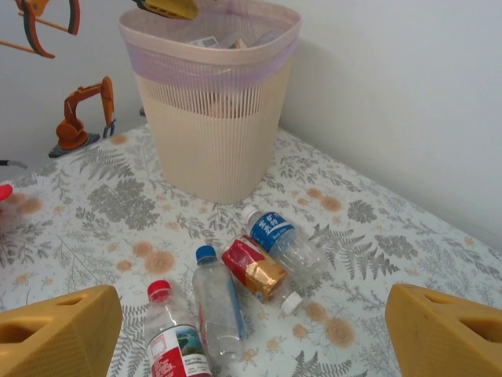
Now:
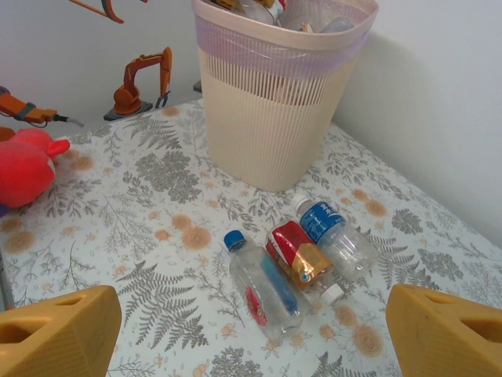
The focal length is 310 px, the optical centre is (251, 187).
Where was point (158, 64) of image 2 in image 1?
[98, 94]
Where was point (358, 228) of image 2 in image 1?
[317, 225]
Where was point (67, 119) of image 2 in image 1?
[7, 163]
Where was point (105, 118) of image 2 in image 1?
[50, 155]
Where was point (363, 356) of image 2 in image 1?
[337, 347]
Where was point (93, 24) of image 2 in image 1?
[22, 62]
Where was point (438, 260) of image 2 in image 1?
[393, 243]
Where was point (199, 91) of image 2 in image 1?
[144, 116]
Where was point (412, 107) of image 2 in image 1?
[349, 104]
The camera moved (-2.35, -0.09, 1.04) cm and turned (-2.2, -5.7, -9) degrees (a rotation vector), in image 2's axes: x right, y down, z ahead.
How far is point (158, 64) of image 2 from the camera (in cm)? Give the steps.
Same point in image 1: (98, 94)
Lens distortion: small
Without the rotation = (98, 94) rotated by (2.2, 5.7, 9) degrees = (149, 65)
Parallax in x = 149 − 158 = -9 px, too small to triangulate
Depth by eye ≈ 74.9 cm
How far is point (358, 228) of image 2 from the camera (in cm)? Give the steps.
Same point in image 1: (317, 225)
Lens distortion: small
Without the rotation = (317, 225) rotated by (2.2, 5.7, 9) degrees = (343, 226)
Parallax in x = 343 − 358 = -15 px
Pixels from centre = 343 − 251 = 92 px
Depth = (focal length × move right − pixels from centre × move ahead) / parallax = (310 × (-2.35) − 92 × 1.04) / (-15) = (-728.5 − 95.68) / (-15) = -824.18 / (-15) = 54.9 cm
